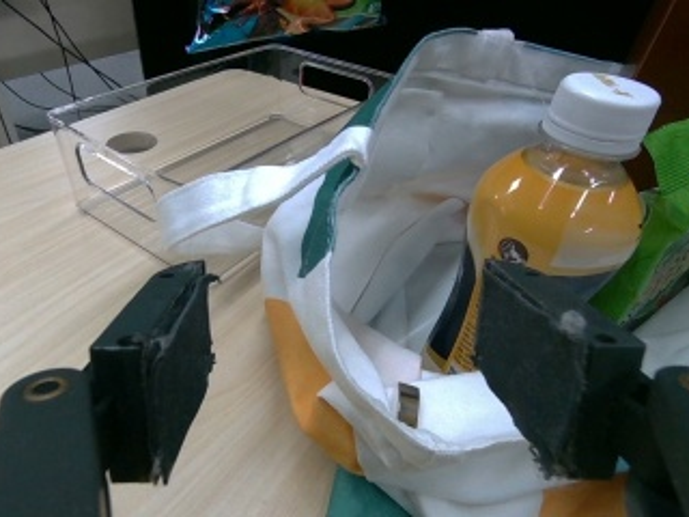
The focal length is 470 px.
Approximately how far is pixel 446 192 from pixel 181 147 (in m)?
0.263

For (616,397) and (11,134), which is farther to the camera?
(11,134)

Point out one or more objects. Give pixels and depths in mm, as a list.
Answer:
- orange drink bottle [547,205]: 166 mm

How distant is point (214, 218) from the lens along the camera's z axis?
193 millimetres

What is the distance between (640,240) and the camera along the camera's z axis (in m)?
0.187

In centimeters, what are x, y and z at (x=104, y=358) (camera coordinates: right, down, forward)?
(-3.4, 1.4, 6.3)

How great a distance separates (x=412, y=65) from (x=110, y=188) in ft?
0.907

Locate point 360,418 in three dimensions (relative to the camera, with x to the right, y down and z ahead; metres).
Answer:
(0.005, 0.058, 0.169)

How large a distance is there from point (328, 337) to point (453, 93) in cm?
22.0

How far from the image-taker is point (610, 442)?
7.5 cm

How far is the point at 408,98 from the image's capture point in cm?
29.6

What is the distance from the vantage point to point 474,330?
212 millimetres

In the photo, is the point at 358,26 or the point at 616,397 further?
the point at 358,26

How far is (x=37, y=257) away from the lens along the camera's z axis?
0.308 metres

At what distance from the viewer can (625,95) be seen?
15.2 cm

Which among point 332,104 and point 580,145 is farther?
point 332,104

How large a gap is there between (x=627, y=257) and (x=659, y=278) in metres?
0.050

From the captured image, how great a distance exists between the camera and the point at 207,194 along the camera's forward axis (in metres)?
0.194
